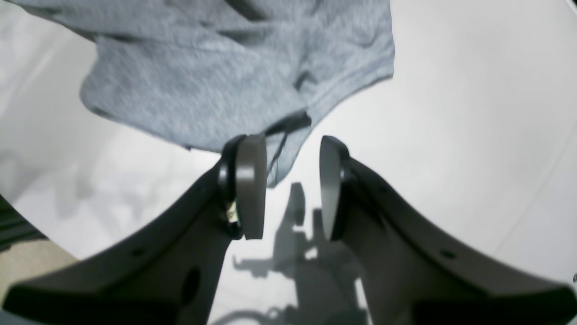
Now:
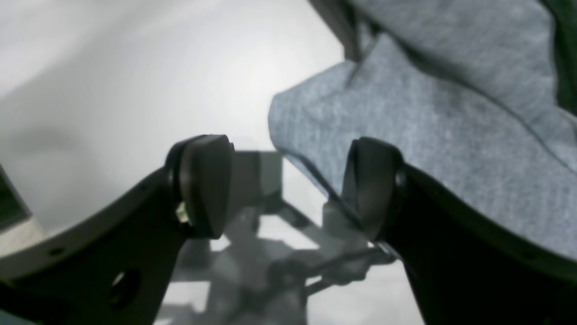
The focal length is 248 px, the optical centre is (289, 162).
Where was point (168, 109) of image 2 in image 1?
[52, 103]
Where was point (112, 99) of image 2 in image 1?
[24, 107]
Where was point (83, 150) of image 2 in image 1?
[16, 138]
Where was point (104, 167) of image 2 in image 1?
[28, 143]
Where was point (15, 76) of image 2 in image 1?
out of view
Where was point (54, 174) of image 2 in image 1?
[5, 155]
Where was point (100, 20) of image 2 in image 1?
[9, 71]
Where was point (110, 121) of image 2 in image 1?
[25, 118]
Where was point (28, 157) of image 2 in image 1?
out of view
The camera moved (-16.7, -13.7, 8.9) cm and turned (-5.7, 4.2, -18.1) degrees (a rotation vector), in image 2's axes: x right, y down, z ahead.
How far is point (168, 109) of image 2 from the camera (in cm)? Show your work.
Same point in image 1: (52, 103)
Lens distortion: small
Corrected for the turn = (52, 103) rotated by (5.7, -4.2, 18.1) degrees = (41, -13)
Parallax in x = 41 - 168 = -127 px
Pixels from centre = 41 - 289 = -248 px
Depth = (focal length * move right - pixels from centre * move ahead) / parallax = (248 * (-16.7) - (-248) * 8.9) / (-127) = (-4141.6 - (-2207.2)) / (-127) = -1934.4 / (-127) = 15.2 cm
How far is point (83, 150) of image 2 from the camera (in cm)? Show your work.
Same point in image 1: (16, 138)
Lens distortion: too large to triangulate
Depth by eye ~ 14.1 cm
